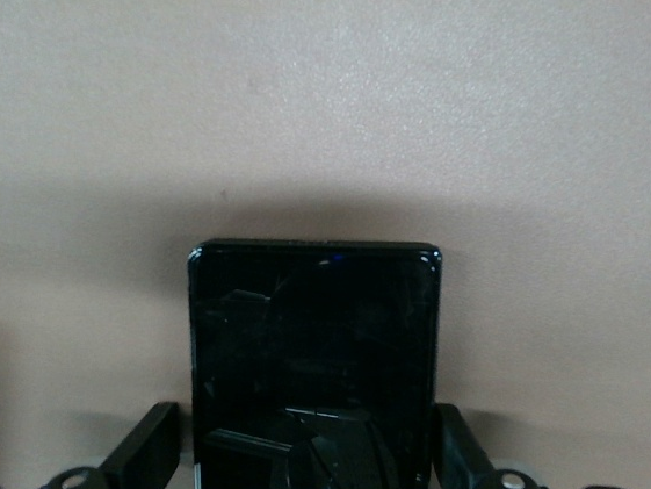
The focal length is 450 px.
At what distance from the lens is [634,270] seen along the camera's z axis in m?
0.129

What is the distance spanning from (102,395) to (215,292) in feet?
0.184

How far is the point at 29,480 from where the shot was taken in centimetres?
14.9

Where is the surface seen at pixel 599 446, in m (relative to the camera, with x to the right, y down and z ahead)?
(0.087, 0.064, 0.139)

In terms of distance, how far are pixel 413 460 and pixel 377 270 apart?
5.7cm

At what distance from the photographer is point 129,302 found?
13.7 centimetres

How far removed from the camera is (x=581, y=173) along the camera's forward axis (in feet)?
0.409

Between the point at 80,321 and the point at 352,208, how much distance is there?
9.0 centimetres

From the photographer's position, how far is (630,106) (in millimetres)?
121

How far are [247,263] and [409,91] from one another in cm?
6.4

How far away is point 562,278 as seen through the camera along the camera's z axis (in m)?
0.130

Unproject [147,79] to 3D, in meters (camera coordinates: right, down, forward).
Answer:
(-0.049, -0.046, 0.125)

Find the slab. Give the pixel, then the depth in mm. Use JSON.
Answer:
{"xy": [313, 335], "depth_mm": 124}

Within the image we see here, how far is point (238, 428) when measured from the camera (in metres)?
0.129

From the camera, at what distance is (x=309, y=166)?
0.418 ft
